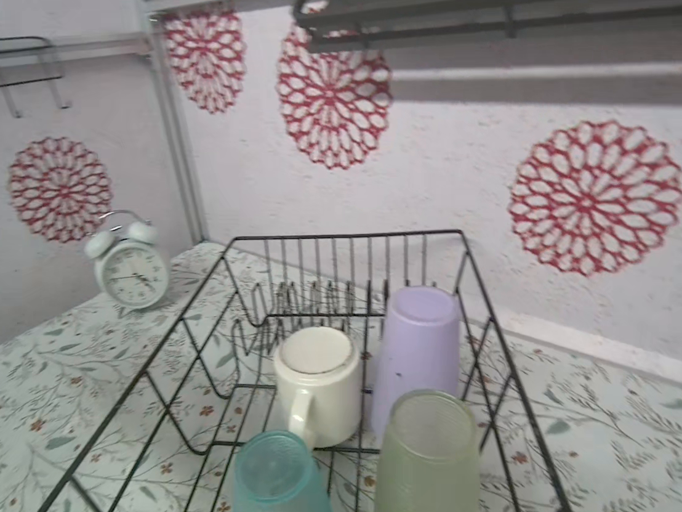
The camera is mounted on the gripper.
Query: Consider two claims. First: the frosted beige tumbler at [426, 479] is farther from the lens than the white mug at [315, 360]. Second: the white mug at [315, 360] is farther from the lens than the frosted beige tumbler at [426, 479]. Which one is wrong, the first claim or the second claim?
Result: the first claim
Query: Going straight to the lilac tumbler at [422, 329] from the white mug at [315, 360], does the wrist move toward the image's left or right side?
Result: right
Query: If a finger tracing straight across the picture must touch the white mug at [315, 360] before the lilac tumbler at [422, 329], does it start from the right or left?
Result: left
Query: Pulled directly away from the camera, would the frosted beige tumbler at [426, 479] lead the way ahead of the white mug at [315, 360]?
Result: no
